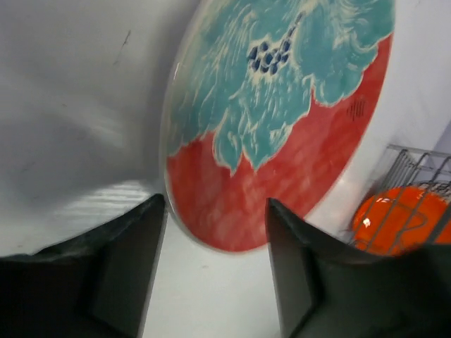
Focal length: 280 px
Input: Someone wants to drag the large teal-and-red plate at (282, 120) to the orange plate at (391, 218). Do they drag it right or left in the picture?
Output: Right
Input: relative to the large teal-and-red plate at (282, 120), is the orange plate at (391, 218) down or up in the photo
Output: Down
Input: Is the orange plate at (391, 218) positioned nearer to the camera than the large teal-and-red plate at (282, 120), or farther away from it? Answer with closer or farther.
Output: Farther
